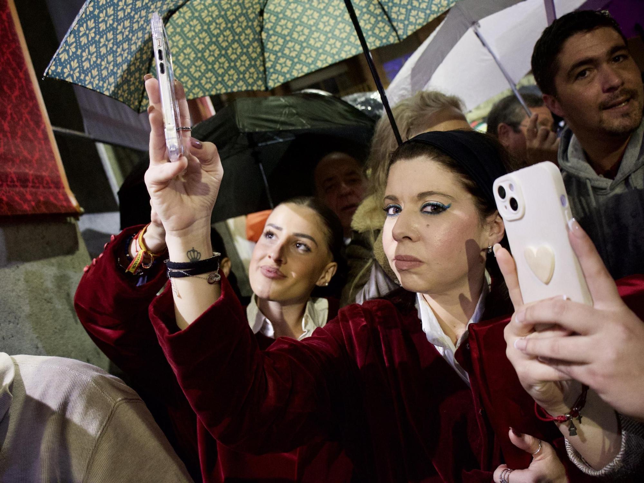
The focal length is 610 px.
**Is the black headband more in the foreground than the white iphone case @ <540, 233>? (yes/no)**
no

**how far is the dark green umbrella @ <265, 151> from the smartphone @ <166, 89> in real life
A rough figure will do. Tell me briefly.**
Best guess: 104 cm.

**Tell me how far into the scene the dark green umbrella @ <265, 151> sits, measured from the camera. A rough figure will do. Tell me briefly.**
Approximately 171 cm.

